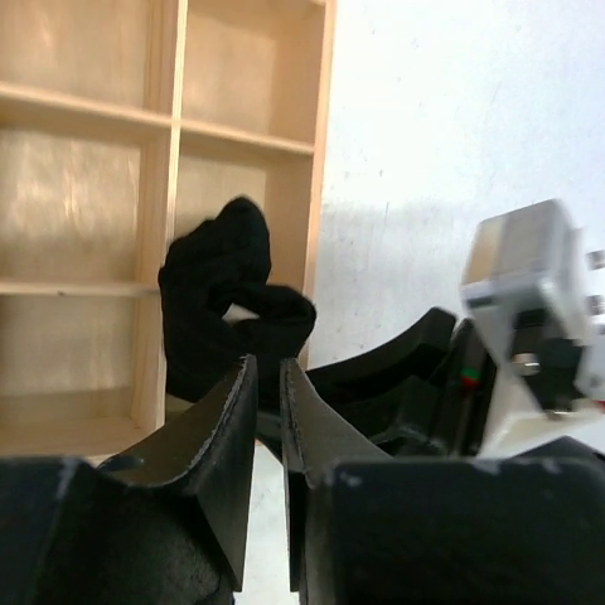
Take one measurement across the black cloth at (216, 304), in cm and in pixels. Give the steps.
Physical size ≈ 6.4 cm
Edges: (163, 309), (306, 298)
Size in the image = √((306 − 163)² + (309 − 298)²) = 143 px
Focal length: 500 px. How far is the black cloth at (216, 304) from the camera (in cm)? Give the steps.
Depth = focal length × physical size / size in the image = 500 × 6.4 / 143 = 22.4 cm
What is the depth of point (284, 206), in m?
0.283
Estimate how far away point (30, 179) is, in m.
0.236
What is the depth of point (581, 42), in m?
0.441
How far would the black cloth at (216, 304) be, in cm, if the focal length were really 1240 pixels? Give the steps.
Depth = focal length × physical size / size in the image = 1240 × 6.4 / 143 = 55.5 cm
